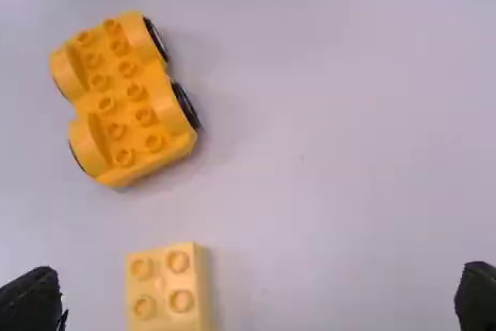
the brick at (171, 303) alignment move from the tool axis: left 0.036 metres; down 0.062 metres
the brick at (171, 303) z distance from camera: 0.168 metres
